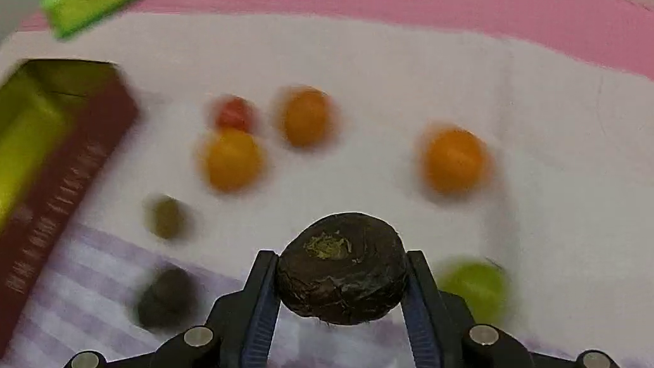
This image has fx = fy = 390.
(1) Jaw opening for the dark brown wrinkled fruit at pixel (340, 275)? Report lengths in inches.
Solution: 1.4
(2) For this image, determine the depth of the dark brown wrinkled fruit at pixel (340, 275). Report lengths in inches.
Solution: 3.8
